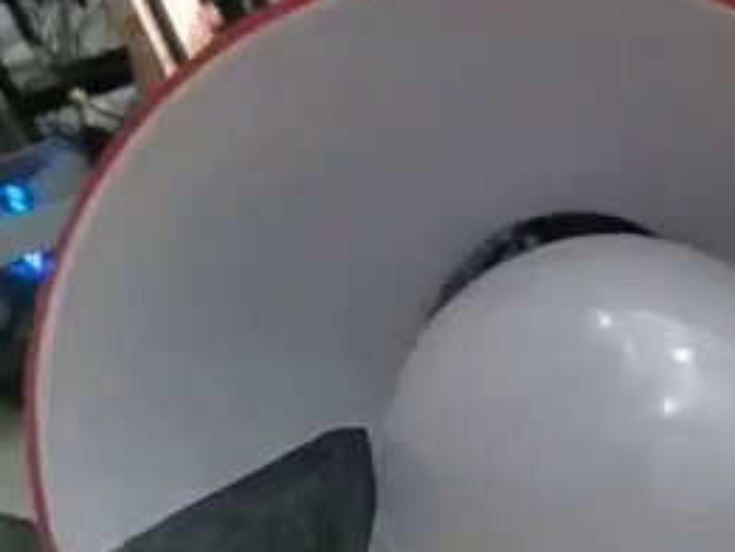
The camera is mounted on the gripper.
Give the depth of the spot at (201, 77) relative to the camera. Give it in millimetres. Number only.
113
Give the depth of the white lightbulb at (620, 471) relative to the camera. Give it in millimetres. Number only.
96
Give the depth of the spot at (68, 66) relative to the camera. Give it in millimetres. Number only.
2806
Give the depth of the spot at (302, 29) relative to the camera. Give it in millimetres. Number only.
109
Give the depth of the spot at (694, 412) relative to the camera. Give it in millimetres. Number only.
96
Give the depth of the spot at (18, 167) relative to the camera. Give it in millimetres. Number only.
2292
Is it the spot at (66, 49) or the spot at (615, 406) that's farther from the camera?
spot at (66, 49)
